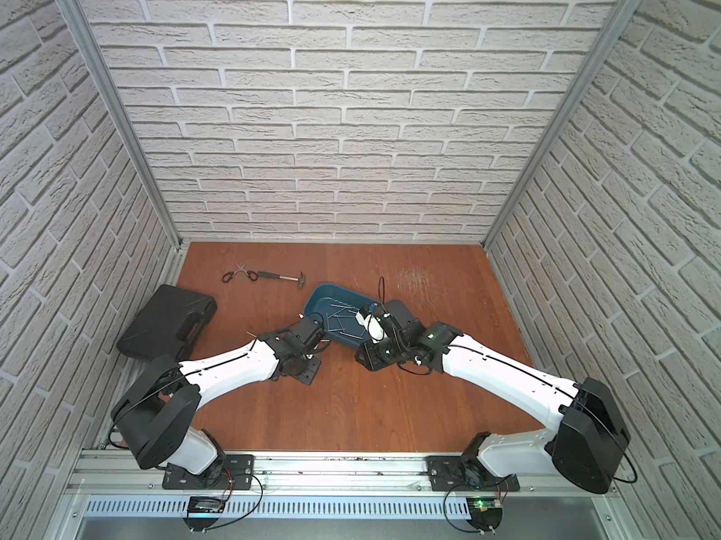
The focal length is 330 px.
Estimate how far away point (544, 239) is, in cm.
96.3
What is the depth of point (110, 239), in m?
0.87
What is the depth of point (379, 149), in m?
0.99
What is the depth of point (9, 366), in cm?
58.4
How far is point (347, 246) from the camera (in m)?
1.22
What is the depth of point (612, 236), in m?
0.74
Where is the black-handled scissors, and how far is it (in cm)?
(227, 277), 112.0 cm
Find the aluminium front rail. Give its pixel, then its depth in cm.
(283, 487), 74.8 cm
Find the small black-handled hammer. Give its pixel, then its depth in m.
(301, 280), 1.103 m
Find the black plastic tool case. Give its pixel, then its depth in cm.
(171, 312), 96.5 cm
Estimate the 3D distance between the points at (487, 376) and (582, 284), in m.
0.53
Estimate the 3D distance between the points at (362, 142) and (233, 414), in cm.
84.2
